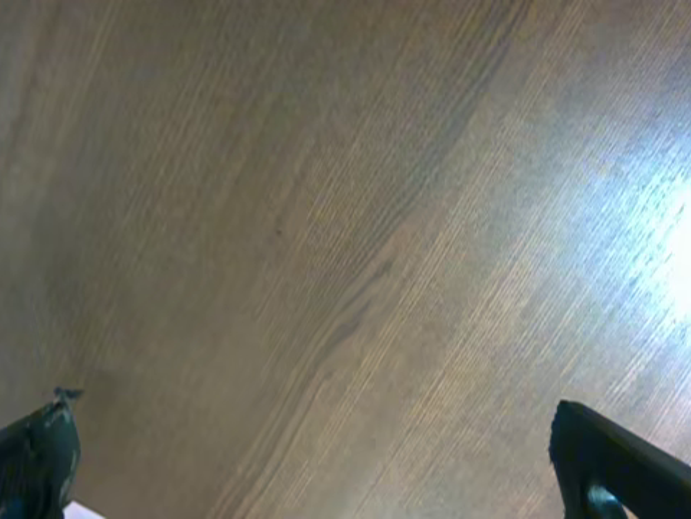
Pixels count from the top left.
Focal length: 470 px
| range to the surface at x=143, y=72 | 346 millimeters |
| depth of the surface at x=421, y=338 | 353 millimeters |
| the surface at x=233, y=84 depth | 343 millimeters |
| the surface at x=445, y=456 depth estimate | 360 millimeters |
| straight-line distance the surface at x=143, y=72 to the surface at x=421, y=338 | 293 millimeters |
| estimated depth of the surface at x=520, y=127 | 335 millimeters |
